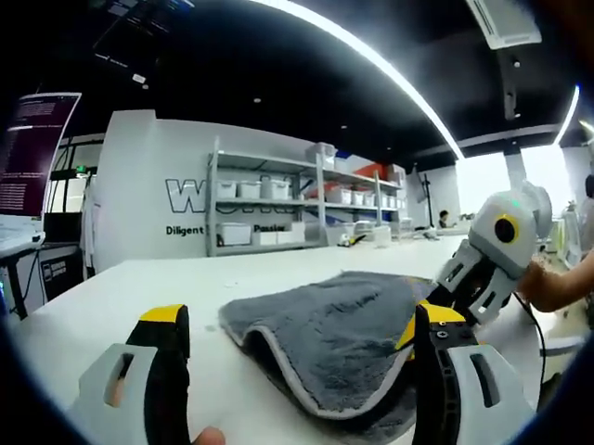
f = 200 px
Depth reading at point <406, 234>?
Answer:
~1.31m
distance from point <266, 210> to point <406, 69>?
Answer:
~2.97m
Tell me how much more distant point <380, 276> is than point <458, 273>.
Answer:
~0.25m
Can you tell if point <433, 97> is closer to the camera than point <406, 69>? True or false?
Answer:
False
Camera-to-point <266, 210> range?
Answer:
~3.03m
